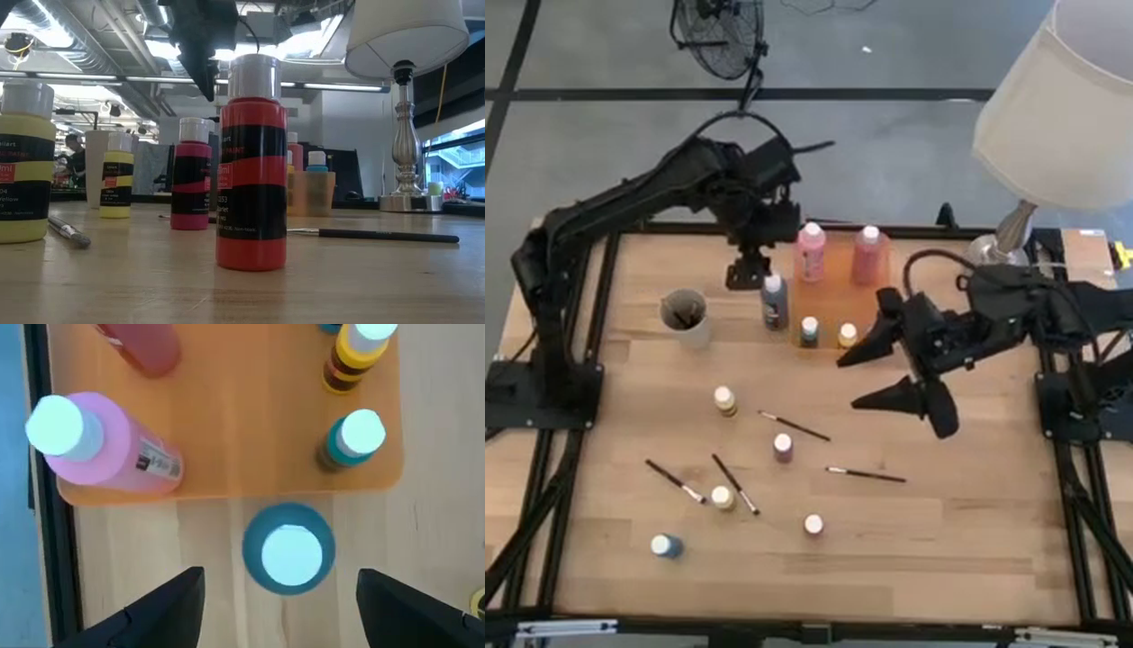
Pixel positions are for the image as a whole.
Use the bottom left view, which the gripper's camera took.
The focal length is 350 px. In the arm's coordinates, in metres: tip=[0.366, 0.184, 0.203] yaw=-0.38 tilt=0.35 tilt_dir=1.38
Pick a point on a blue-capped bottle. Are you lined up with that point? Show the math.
Blue-capped bottle: at (289, 549)
Where the gripper would land: (278, 564)
Gap right in the image ≈ 0.005 m
Gap up in the image ≈ 0.007 m
Image right, in the arm's axes = (cos(yaw), sin(yaw)) = (cos(-0.38), sin(-0.38)) = (0.929, -0.371)
Image up, in the arm's axes = (-sin(yaw), cos(yaw)) = (0.371, 0.929)
Move = gap right · image right + gap up · image up = 0.005 · (0.929, -0.371) + 0.007 · (0.371, 0.929) = (0.007, 0.005) m
Target = tip + move = (0.366, 0.184) + (0.007, 0.005) = (0.373, 0.189) m
Distance to move = √(0.007² + 0.005²) = 0.009 m
Lined up (within 0.02 m)? 0.009 < 0.02, so yes
